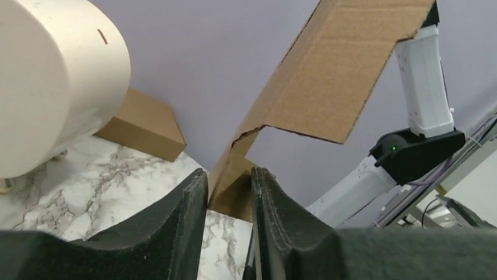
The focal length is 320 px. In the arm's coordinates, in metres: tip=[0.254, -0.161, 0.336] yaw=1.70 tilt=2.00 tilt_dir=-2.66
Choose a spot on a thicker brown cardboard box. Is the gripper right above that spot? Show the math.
Thicker brown cardboard box: at (330, 100)
Going straight down, the gripper lands at: (228, 174)
Gap right in the picture: about 0.008 m
Gap up in the picture: about -0.019 m, ignoring height (the point only appears above the landing spot because of the viewpoint)
Picture right, in the arm's axes = (cos(yaw), sin(yaw)) = (cos(1.70), sin(1.70)) = (-0.129, 0.992)
Picture up, in the arm's axes = (-sin(yaw), cos(yaw)) = (-0.992, -0.129)
Move = gap right * picture right + gap up * picture up = 0.008 * (-0.129, 0.992) + (-0.019) * (-0.992, -0.129) = (0.018, 0.010) m
New position = tip + move = (0.254, -0.161) + (0.018, 0.010) = (0.272, -0.151) m
Distance to move = sqrt(0.018^2 + 0.010^2) = 0.021 m
Lined up (within 0.02 m)? 0.021 >= 0.02, so no
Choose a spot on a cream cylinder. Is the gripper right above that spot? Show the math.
Cream cylinder: at (53, 57)
Going straight down, the gripper lands at: (228, 174)
Gap right in the picture: about -0.178 m
Gap up in the picture: about 0.226 m
Picture right, in the arm's axes = (cos(yaw), sin(yaw)) = (cos(1.70), sin(1.70)) = (-0.129, 0.992)
Picture up, in the arm's axes = (-sin(yaw), cos(yaw)) = (-0.992, -0.129)
Move = gap right * picture right + gap up * picture up = -0.178 * (-0.129, 0.992) + 0.226 * (-0.992, -0.129) = (-0.201, -0.206) m
New position = tip + move = (0.254, -0.161) + (-0.201, -0.206) = (0.053, -0.367) m
Distance to move = sqrt((-0.201)^2 + (-0.206)^2) = 0.288 m
Lined up (within 0.02 m)? 0.288 >= 0.02, so no
